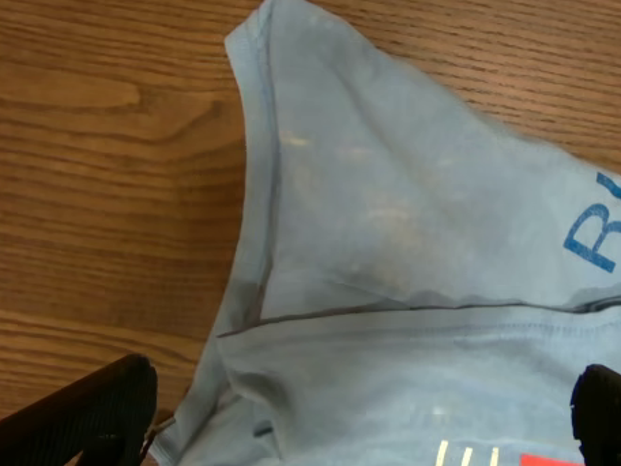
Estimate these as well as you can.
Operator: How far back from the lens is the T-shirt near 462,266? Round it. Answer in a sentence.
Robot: In camera coordinates, the T-shirt near 462,266 has a depth of 9 inches.
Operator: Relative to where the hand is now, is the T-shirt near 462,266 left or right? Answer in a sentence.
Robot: In this image, the T-shirt near 462,266 sits on the gripper's right.
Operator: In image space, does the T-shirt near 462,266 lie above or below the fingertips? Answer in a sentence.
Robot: In the photo, the T-shirt near 462,266 is above the fingertips.
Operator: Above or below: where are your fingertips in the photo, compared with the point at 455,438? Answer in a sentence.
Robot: In the photo, the fingertips are above the point at 455,438.
